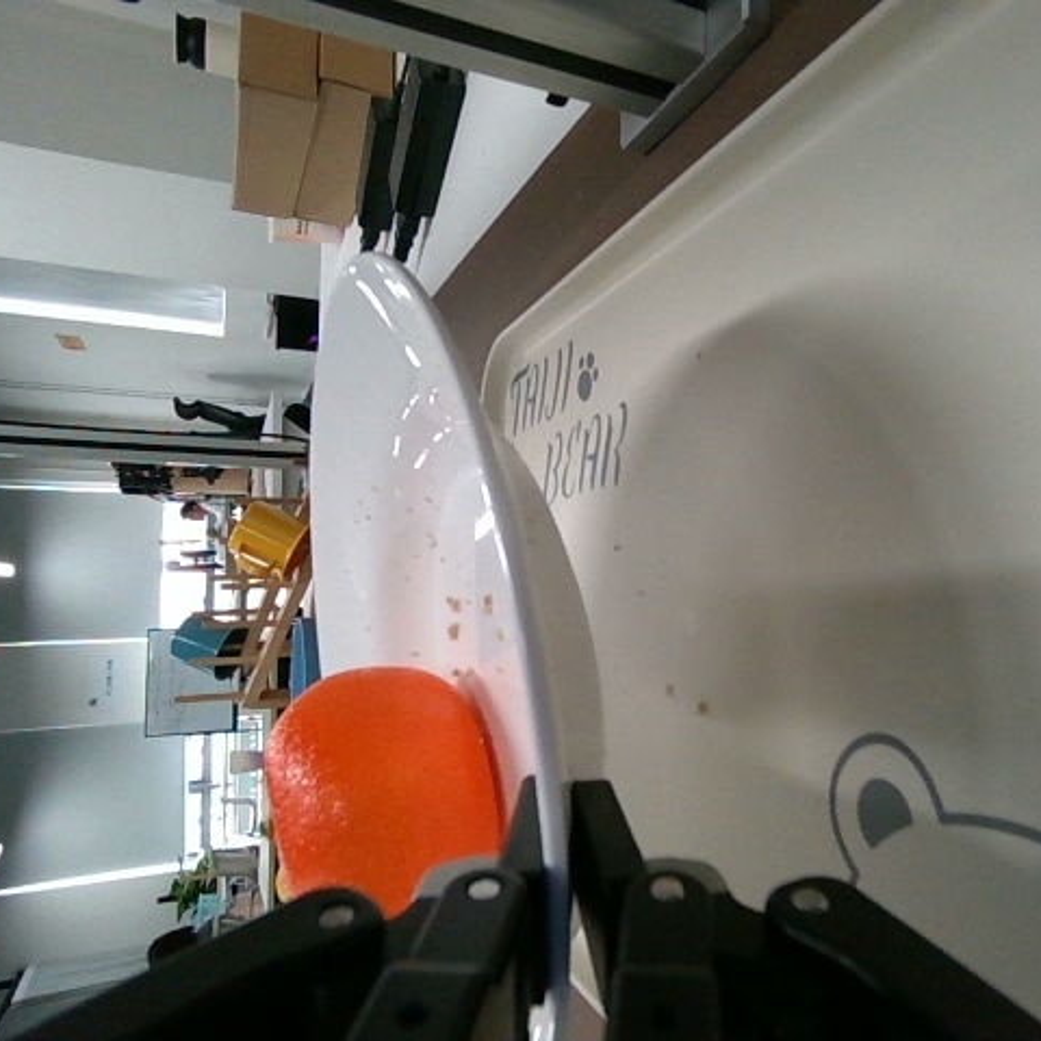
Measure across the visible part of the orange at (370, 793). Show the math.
Real size ≈ 5.6 cm
Edges: (272, 814), (490, 768)
Size in the image = √((490 - 272)² + (814 - 768)²) = 223 px
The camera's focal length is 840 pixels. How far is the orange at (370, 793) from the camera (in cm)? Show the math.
Depth = focal length × real size / size in the image = 840 × 5.6 / 223 = 21.1 cm
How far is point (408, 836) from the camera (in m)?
0.202
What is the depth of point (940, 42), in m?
0.173
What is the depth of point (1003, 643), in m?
0.157
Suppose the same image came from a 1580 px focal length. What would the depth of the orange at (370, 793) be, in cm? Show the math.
Depth = focal length × real size / size in the image = 1580 × 5.6 / 223 = 39.7 cm
